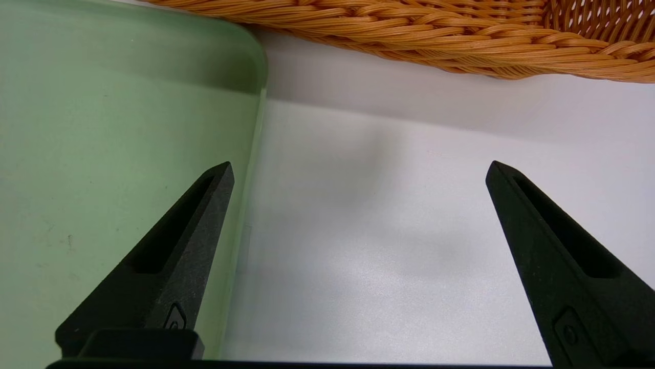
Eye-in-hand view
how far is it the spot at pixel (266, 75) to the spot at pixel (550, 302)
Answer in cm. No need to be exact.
Approx. 20cm.
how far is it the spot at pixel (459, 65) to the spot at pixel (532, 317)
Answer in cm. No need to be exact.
Approx. 17cm.
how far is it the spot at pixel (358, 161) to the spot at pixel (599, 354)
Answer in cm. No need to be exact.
Approx. 17cm.
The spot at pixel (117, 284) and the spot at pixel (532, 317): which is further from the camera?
The spot at pixel (532, 317).
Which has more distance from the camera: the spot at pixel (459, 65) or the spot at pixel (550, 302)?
The spot at pixel (459, 65).
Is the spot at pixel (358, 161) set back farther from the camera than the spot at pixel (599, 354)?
Yep.
